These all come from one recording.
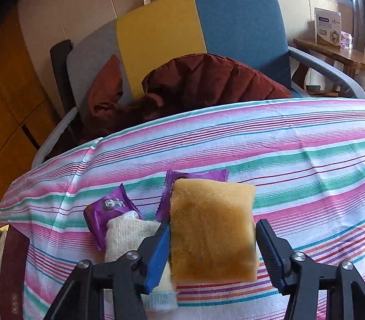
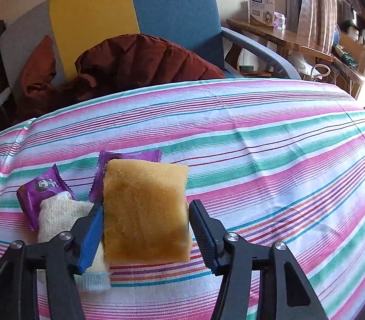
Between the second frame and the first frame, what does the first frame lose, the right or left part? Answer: right
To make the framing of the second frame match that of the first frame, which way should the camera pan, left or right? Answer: left
